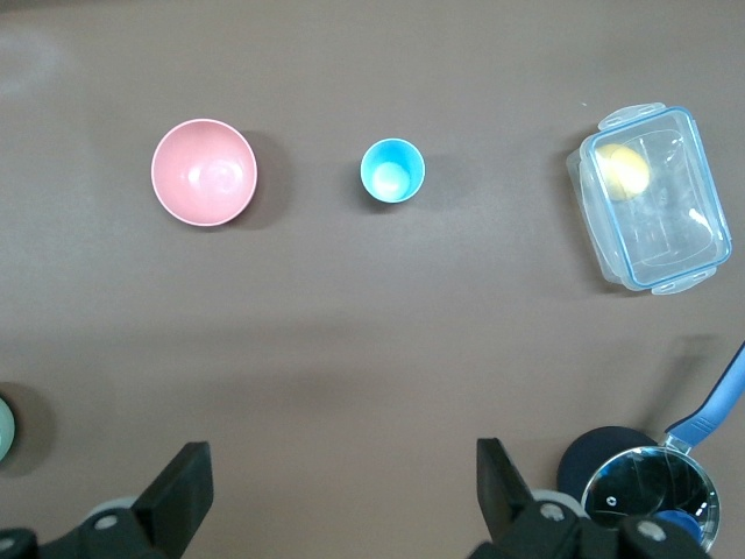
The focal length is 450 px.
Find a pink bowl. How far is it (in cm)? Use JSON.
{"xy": [203, 171], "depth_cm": 60.5}
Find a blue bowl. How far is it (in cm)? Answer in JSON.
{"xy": [391, 169], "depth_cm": 60.6}
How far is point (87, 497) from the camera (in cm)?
64.6
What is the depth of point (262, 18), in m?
0.606
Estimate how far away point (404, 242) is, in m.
0.622
